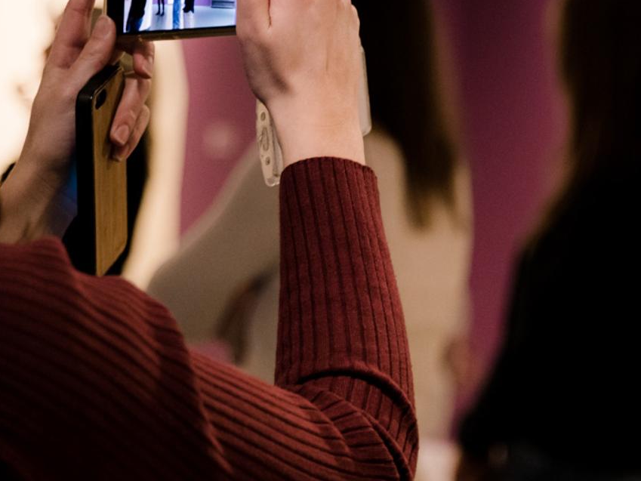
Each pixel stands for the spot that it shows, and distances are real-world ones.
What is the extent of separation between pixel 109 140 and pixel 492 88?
5118mm

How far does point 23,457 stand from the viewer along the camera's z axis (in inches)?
30.0

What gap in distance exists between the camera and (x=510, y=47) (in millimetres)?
5996

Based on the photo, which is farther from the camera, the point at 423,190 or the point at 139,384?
the point at 423,190

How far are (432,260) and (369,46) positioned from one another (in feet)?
0.93

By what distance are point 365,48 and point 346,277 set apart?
1.06 m

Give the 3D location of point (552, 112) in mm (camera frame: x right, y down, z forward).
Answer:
(894, -494, 5895)

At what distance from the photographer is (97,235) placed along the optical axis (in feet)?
3.32

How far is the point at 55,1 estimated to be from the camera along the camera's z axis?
13.7ft

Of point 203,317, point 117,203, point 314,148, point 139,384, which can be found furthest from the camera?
point 203,317

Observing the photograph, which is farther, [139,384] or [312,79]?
[312,79]

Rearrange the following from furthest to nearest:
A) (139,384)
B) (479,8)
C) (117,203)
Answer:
(479,8), (117,203), (139,384)

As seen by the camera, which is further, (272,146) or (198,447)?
(272,146)

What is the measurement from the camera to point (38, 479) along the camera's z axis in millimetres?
771

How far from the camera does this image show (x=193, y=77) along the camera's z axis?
4914mm

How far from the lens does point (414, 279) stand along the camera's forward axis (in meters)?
1.93

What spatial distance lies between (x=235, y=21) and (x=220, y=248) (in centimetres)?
80

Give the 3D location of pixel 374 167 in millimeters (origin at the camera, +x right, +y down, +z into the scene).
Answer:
(65, -89, 1868)

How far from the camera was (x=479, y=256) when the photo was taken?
6077 mm

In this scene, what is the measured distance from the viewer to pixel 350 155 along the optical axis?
916 mm

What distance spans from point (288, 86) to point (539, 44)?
16.9 feet

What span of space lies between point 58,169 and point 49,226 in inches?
1.6

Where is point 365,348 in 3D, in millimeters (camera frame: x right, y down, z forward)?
(26, 61, 873)
